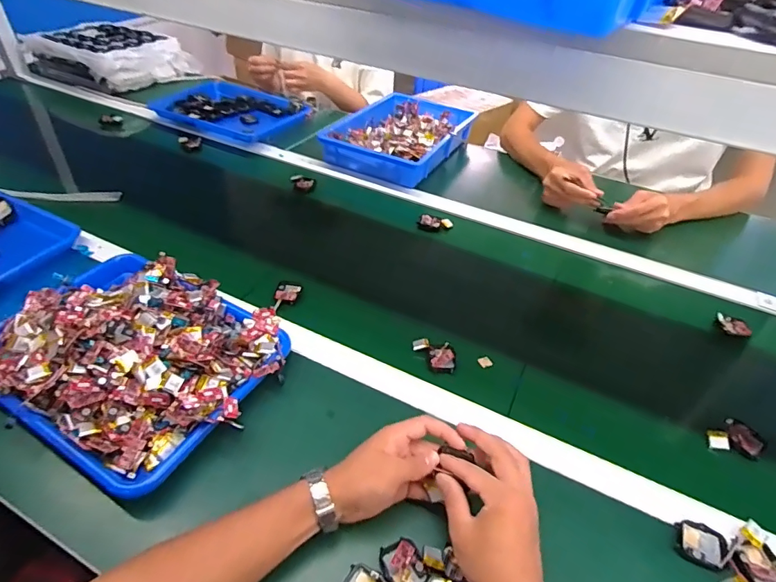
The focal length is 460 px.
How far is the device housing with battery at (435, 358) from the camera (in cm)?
62.4
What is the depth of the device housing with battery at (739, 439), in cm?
55.7
